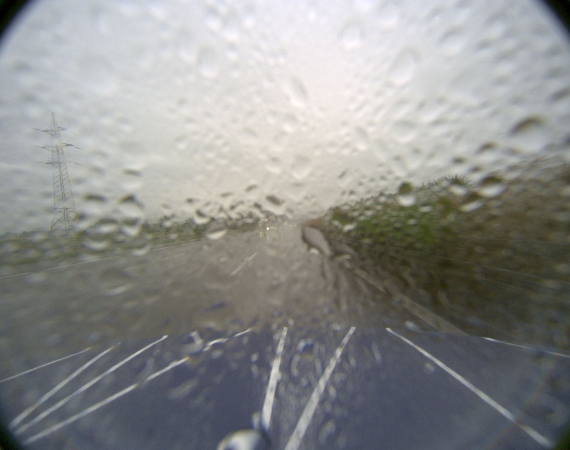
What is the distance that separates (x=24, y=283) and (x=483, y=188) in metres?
13.3

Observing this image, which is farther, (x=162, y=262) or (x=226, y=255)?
(x=226, y=255)

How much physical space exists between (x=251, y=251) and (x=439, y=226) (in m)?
10.5

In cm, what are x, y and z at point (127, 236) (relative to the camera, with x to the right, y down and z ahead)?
(-4903, 300, 6180)

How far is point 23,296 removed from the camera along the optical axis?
534 cm

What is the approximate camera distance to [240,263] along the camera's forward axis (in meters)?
8.90

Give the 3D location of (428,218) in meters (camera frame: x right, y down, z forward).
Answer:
(3.26, -0.19, 4.56)

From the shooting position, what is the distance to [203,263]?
367 inches

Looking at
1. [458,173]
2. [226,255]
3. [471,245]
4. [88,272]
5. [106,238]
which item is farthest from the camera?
[106,238]

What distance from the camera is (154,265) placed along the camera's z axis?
9.03 metres

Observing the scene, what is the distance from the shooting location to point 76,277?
23.7 feet

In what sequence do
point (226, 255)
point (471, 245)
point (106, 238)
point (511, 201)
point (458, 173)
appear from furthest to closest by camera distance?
point (106, 238) > point (458, 173) > point (226, 255) > point (471, 245) > point (511, 201)

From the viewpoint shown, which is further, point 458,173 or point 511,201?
point 458,173

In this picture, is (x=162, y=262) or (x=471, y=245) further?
(x=162, y=262)

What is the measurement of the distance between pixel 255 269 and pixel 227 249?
7.51 meters

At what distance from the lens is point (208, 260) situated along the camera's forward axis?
9.86m

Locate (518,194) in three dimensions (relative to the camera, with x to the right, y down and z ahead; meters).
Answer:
(4.29, -0.61, 3.70)

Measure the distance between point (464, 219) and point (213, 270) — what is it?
24.8 ft

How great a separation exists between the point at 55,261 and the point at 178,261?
855 centimetres

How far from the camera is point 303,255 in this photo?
986 cm

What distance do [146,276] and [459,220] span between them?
30.0 ft

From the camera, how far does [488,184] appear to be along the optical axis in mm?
4326

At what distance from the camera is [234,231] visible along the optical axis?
167 feet
